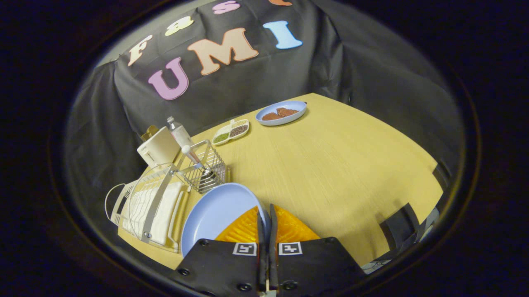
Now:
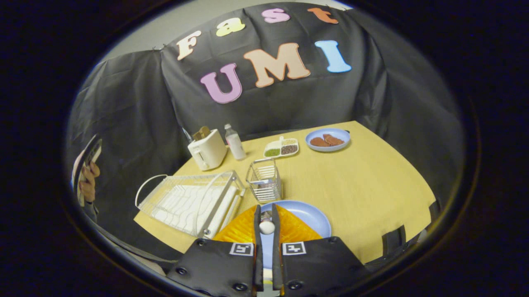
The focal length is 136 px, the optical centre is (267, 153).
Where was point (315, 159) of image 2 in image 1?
[268, 134]
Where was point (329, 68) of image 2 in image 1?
[278, 46]
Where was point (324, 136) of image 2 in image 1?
[277, 110]
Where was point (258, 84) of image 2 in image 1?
[203, 72]
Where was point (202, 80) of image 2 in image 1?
[150, 80]
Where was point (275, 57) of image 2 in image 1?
[220, 43]
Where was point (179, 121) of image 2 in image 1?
[132, 127]
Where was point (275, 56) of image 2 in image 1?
[220, 42]
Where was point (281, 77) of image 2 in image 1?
[227, 62]
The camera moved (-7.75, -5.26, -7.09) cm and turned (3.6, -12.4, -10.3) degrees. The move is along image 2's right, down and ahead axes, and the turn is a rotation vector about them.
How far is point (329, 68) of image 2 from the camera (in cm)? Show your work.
In image 1: (278, 46)
Lens distortion: too large to triangulate
Estimated depth ≈ 59.1 cm
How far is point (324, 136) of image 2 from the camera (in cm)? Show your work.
In image 1: (277, 110)
Lens distortion: too large to triangulate
Estimated depth ≈ 56.9 cm
